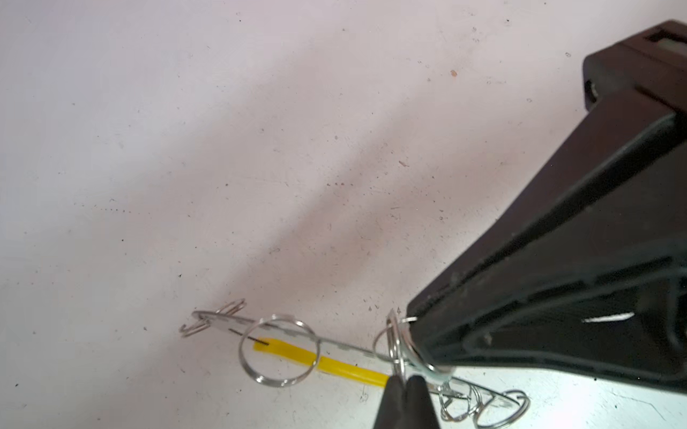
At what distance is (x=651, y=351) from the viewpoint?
0.271 feet

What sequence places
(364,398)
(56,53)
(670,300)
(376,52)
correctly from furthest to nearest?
(56,53) → (376,52) → (364,398) → (670,300)

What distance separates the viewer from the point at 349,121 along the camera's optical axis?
320 millimetres

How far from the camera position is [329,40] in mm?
358

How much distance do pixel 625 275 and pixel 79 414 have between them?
302 millimetres

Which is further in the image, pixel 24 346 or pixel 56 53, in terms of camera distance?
pixel 56 53

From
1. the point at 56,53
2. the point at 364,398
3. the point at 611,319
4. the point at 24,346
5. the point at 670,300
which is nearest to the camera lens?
the point at 670,300

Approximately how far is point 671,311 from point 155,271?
0.29m

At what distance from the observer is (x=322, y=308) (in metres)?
0.26

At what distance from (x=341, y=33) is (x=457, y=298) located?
1.100 ft

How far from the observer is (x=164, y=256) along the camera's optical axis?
0.29 m

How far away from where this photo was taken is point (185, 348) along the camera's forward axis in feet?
0.86

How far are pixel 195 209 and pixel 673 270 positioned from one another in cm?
29.7

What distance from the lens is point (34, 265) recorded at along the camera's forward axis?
0.29m

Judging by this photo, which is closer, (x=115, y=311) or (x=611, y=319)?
(x=611, y=319)

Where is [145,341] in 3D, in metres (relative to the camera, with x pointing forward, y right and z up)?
(0.267, -0.125, -0.077)

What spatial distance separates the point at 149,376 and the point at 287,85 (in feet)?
0.77

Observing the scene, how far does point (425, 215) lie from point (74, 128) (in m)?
0.30

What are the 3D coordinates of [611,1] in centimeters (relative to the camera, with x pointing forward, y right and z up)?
(35.4, 30.7, 22.9)

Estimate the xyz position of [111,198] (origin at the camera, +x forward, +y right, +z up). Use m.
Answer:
(0.310, -0.172, 0.013)

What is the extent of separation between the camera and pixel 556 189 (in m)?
0.08

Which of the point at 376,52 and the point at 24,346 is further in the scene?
the point at 376,52

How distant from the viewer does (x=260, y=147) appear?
317mm
